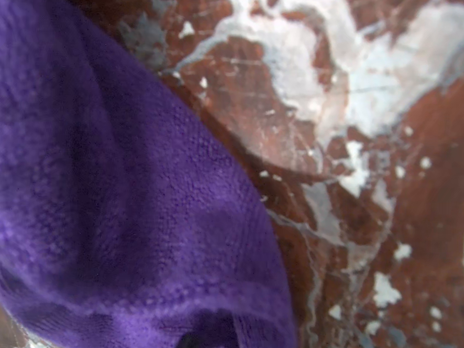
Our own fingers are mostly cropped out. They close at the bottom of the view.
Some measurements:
### What left/right and up/down correction puts the purple towel at 140,201 dead ahead of the jaws (centimetres)? Return JSON. Use signs: + is right and down.
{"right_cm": -2.4, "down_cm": -4.8}

### Given the gripper's current pointing direction, how far ahead of the fingertips is the purple towel at 140,201 (centimetres)? Return JSON.
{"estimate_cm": 0.8}

